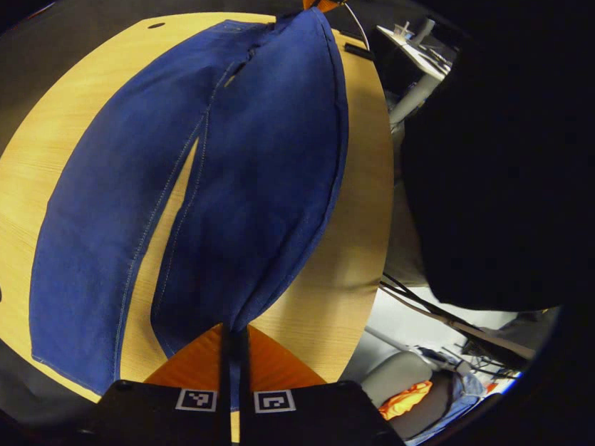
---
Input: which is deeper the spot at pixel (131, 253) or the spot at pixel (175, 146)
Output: The spot at pixel (175, 146).
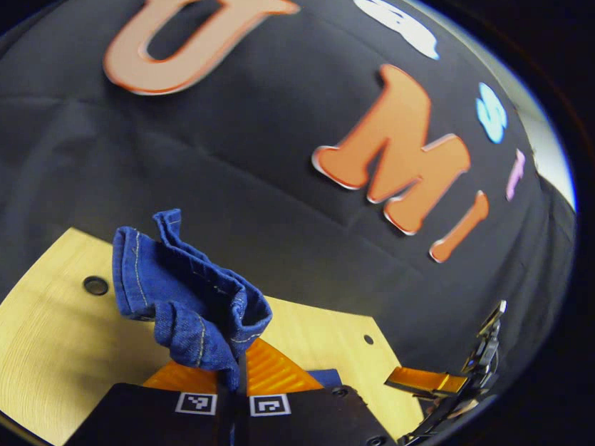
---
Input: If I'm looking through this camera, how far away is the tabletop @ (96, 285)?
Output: 31.5 cm.
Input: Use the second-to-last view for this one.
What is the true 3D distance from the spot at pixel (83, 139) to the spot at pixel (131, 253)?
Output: 23.4 cm.
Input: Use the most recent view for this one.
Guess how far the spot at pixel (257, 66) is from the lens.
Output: 29.1 cm.
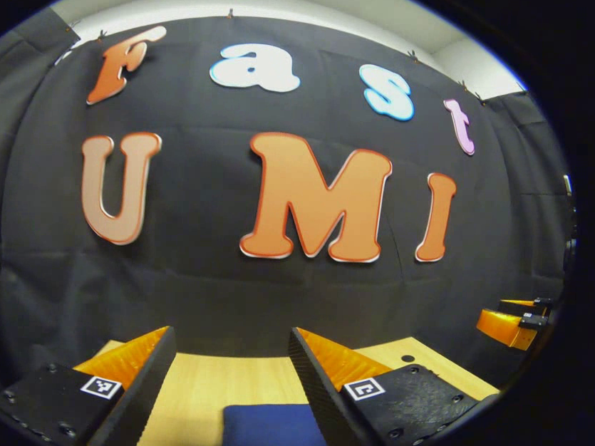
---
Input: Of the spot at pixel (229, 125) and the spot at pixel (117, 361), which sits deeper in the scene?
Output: The spot at pixel (229, 125).
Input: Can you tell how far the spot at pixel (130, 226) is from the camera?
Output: 26.5 cm.
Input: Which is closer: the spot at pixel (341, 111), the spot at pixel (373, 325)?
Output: The spot at pixel (341, 111).
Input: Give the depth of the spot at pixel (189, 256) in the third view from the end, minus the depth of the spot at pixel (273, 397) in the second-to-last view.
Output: 16.2 cm.
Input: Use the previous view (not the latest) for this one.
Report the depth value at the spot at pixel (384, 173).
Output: 45.7 cm.
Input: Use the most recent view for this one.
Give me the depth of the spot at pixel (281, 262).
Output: 33.7 cm.
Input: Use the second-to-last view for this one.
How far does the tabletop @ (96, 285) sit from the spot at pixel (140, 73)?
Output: 48.5 cm.
